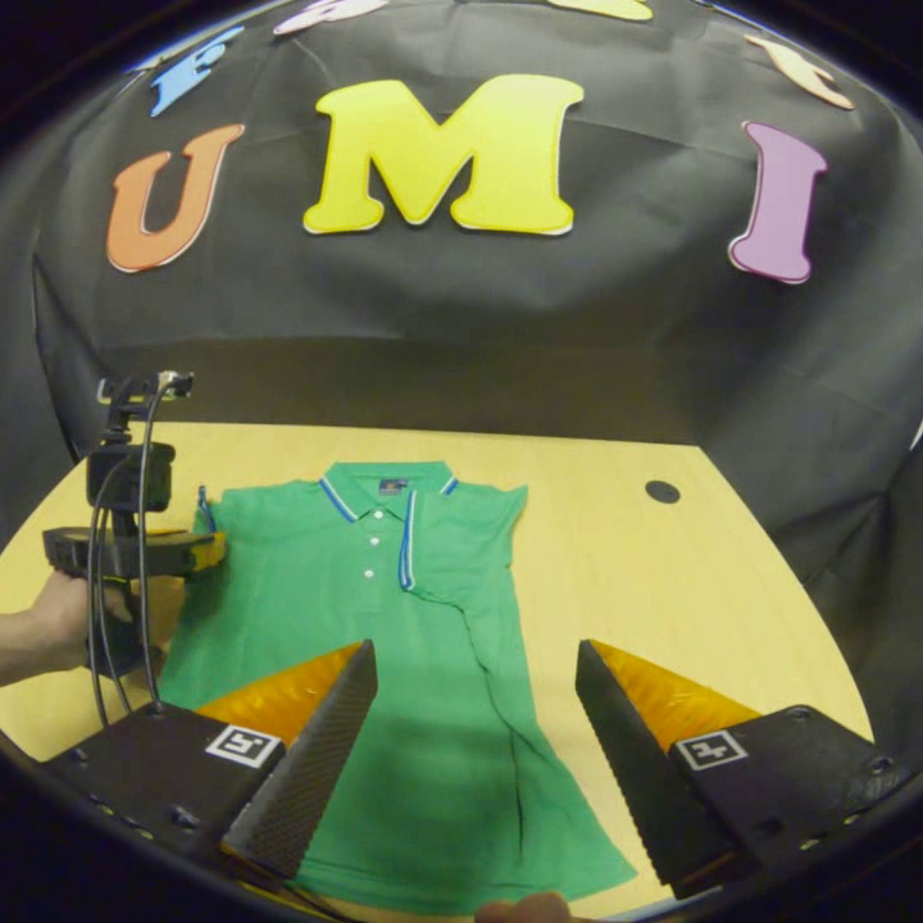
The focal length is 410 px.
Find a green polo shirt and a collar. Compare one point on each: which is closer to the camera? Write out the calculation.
Green polo shirt: at (373, 546), depth ≈ 42.6 cm
Collar: at (424, 476), depth ≈ 54.2 cm
Compare the depths: 42.6 < 54.2
Answer: green polo shirt
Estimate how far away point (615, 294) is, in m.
0.467
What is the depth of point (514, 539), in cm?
46.0
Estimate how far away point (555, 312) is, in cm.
49.1
